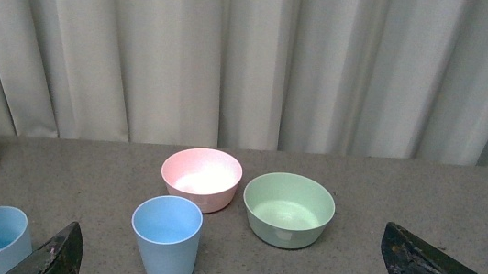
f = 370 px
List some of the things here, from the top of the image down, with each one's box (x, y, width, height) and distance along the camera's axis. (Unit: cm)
- pink bowl: [161, 148, 81, 65]; 59.3 cm
- green bowl: [243, 172, 92, 77]; 53.2 cm

